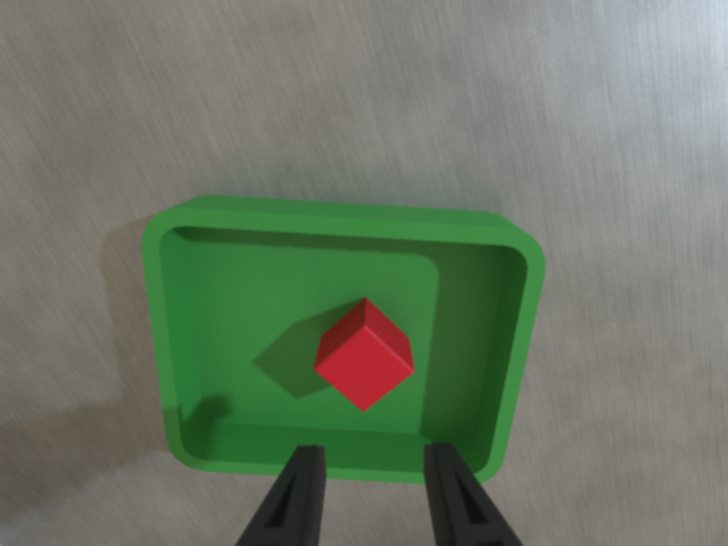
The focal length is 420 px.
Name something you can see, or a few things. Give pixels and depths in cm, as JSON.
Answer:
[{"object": "tray", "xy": [297, 288], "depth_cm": 16.6}, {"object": "block", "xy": [364, 355], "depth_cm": 14.6}]

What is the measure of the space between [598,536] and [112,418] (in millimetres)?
247

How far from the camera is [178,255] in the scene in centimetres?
15.2

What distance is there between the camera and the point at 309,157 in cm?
15.1

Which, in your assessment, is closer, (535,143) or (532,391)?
(535,143)

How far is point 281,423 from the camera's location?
0.189 metres

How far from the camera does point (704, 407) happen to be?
0.609 feet

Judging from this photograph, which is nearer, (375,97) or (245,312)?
(375,97)

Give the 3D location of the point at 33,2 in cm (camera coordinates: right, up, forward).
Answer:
(-10.8, 8.8, 13.6)

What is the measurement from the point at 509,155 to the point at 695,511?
0.204 metres

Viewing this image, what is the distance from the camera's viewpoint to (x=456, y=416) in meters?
0.186

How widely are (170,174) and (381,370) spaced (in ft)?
0.346

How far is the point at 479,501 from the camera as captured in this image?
8.7 cm

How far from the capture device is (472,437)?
0.184 meters

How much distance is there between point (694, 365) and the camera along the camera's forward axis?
178 millimetres

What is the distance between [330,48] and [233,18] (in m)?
0.033

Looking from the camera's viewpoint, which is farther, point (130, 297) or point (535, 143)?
point (130, 297)

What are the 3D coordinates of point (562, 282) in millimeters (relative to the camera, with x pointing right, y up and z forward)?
(79, -4, 166)
